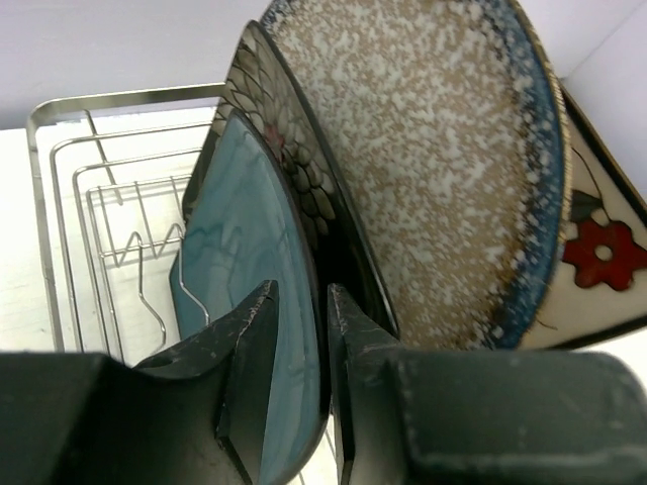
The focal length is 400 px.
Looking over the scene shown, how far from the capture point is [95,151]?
382 millimetres

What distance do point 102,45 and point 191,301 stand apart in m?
0.241

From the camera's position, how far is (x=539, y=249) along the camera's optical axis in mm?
146

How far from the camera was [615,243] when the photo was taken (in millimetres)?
199

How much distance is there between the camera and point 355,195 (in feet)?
0.769

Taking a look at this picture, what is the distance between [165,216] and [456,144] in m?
0.280

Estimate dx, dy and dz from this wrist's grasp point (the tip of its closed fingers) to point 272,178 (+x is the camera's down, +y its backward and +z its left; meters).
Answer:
(-0.045, -0.017, 0.013)

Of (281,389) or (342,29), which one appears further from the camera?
(342,29)

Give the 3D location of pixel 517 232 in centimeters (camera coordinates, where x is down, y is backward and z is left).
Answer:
(-0.5, -15.8, -8.0)

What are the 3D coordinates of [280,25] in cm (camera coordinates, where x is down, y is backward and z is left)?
(-14.8, -26.4, 2.4)

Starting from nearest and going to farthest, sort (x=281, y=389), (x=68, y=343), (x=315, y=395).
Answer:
(x=315, y=395) → (x=281, y=389) → (x=68, y=343)

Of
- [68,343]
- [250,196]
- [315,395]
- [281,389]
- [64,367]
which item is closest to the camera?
[64,367]

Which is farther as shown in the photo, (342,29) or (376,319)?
(342,29)

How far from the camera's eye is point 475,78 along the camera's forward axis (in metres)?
0.166

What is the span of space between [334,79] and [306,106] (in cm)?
7.1

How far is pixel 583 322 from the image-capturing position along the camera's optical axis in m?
0.210

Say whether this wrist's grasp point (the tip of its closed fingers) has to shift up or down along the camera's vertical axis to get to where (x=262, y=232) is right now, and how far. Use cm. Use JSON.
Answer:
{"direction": "up", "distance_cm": 2.3}

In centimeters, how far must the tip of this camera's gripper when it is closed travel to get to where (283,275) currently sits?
1.5

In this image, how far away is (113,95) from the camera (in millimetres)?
279

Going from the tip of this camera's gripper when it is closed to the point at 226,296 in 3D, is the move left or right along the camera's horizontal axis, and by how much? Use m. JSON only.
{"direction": "left", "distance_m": 0.045}

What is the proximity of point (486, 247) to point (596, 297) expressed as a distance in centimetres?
8.6

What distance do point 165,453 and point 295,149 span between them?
6.87 inches

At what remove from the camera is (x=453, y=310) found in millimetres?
188

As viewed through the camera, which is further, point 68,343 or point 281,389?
point 68,343

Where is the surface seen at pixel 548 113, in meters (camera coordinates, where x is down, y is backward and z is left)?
(-0.047, -0.139, -0.082)

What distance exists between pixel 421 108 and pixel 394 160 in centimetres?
2.9

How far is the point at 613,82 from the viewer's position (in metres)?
0.582
